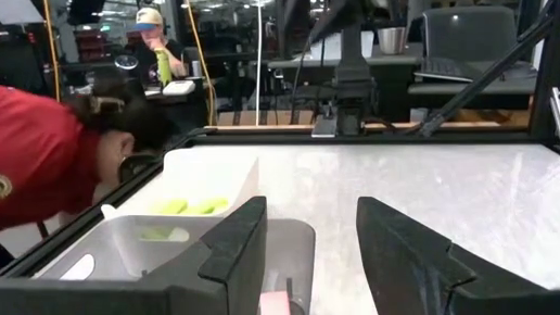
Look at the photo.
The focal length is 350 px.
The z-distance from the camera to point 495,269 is 64 mm.
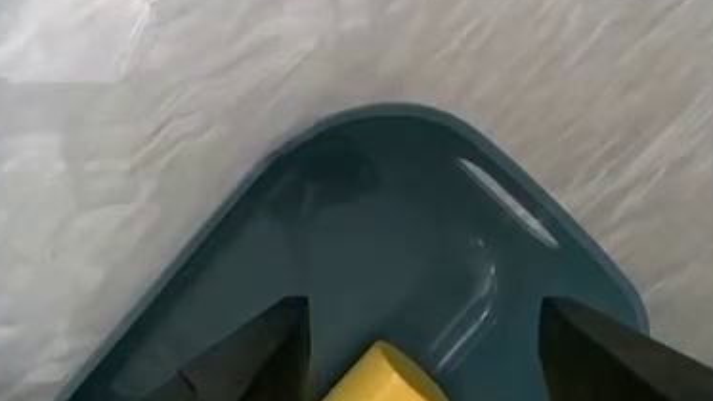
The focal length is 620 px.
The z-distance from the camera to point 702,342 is 225 mm.
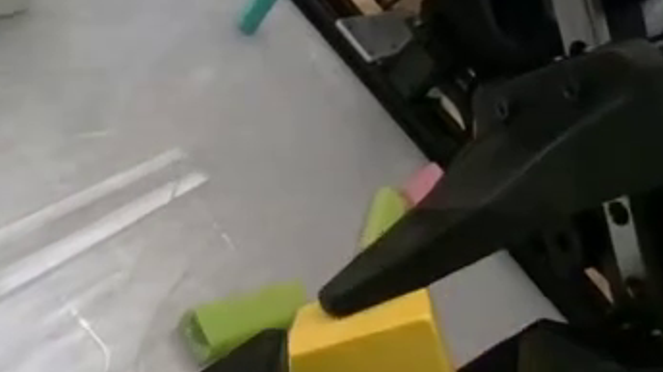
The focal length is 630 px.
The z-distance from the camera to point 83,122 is 346 mm.
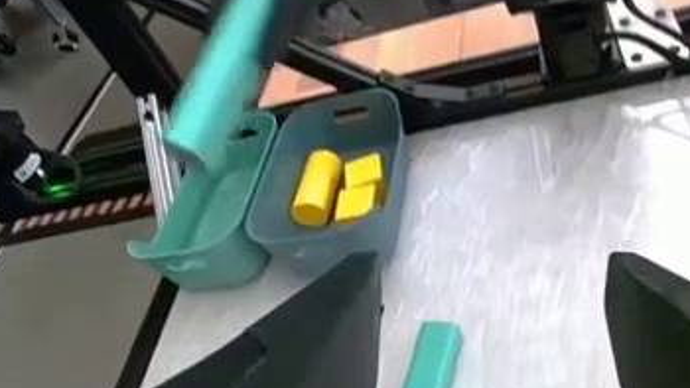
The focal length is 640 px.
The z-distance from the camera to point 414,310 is 448 mm.
